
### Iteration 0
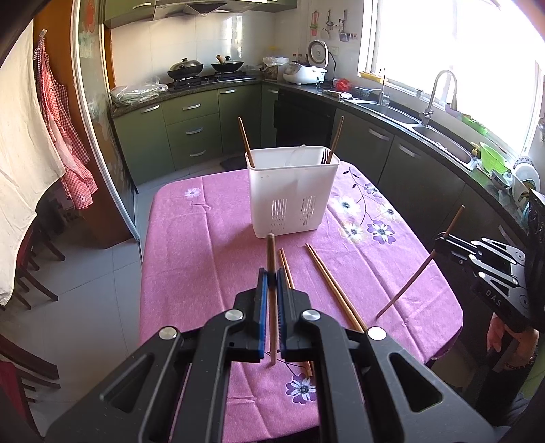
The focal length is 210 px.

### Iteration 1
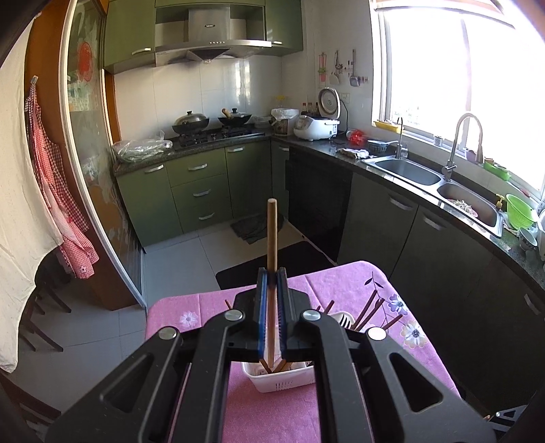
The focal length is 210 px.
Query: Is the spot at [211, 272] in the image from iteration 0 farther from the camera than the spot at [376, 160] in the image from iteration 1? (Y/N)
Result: N
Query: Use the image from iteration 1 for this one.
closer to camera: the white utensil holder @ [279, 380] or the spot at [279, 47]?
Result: the white utensil holder @ [279, 380]
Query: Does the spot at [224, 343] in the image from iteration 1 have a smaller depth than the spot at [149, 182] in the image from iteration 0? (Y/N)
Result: Y
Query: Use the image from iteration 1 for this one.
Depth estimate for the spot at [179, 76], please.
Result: 1.452 m
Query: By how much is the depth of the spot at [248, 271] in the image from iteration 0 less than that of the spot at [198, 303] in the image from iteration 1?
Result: 0.087 m
